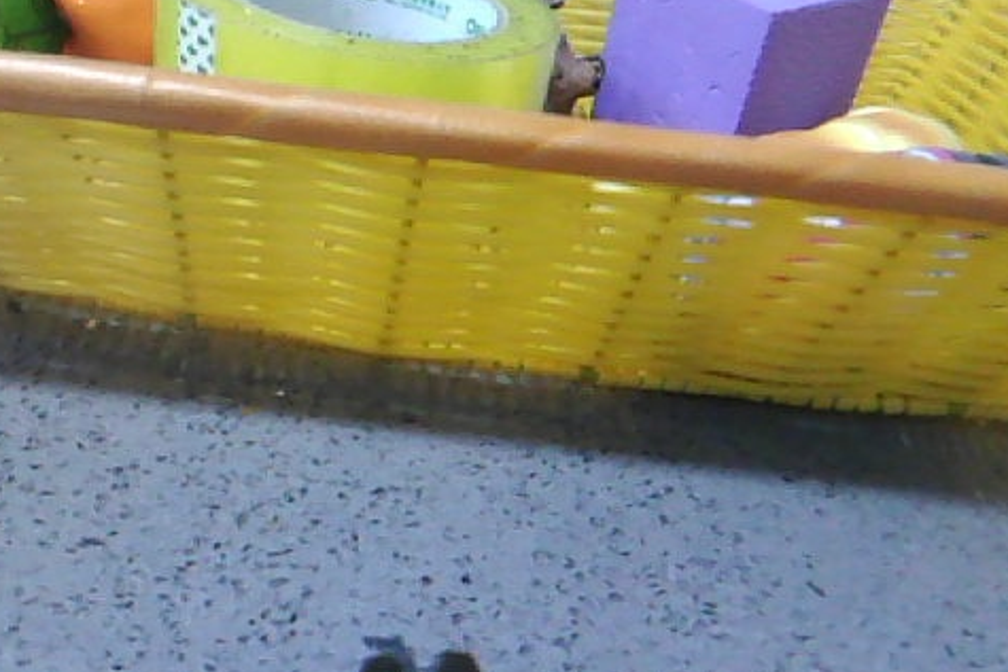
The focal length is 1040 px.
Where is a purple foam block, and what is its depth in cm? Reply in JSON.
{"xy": [731, 39], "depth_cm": 31.2}
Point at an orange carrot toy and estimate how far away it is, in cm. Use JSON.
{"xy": [96, 1], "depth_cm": 30.8}
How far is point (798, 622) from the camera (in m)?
0.199
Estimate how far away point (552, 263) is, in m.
0.199
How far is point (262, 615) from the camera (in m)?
0.181
